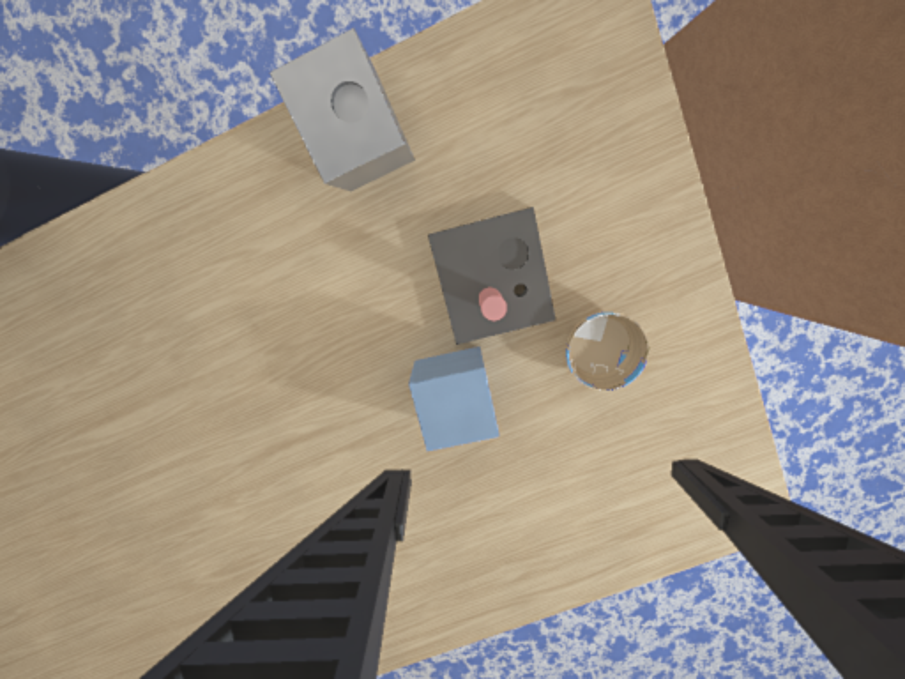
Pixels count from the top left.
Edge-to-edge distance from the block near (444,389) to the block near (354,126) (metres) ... 0.15 meters
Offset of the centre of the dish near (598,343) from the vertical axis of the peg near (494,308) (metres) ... 0.11 meters
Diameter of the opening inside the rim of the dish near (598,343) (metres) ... 0.06 meters
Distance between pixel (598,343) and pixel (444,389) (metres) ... 0.14 meters
